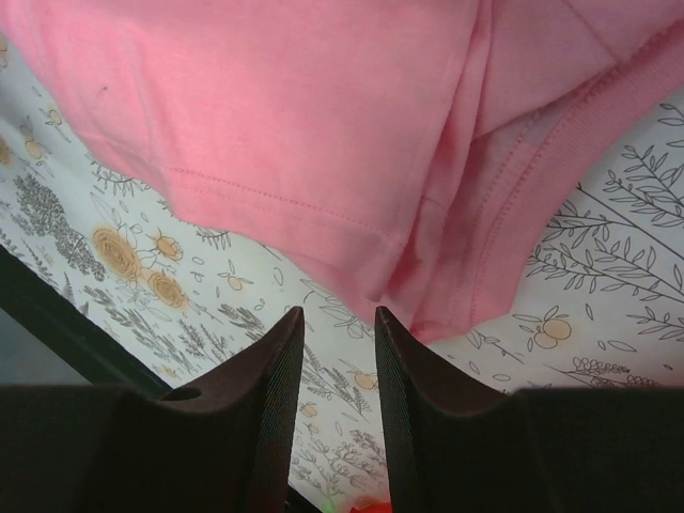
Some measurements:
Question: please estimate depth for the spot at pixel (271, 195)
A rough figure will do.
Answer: The picture puts the spot at pixel (271, 195) at a depth of 16 cm.

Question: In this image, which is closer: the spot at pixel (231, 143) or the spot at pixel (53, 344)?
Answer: Checking the spot at pixel (231, 143) against the spot at pixel (53, 344), the one with less depth is the spot at pixel (231, 143).

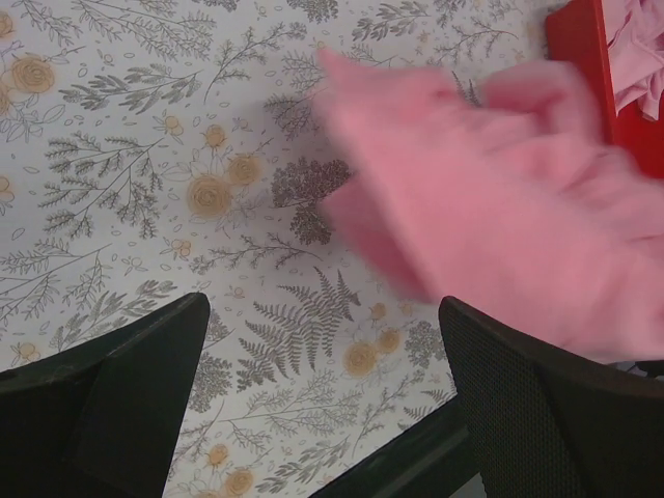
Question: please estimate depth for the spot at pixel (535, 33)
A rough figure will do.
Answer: The picture puts the spot at pixel (535, 33) at a depth of 53 cm.

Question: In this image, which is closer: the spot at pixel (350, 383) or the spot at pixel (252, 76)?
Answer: Checking the spot at pixel (350, 383) against the spot at pixel (252, 76), the one with less depth is the spot at pixel (252, 76).

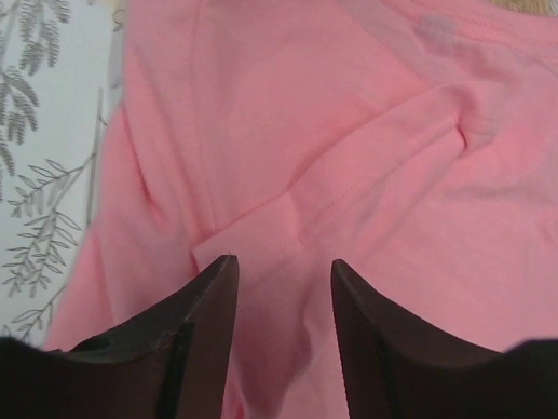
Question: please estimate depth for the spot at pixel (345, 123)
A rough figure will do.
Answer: The picture puts the spot at pixel (345, 123) at a depth of 19 cm.

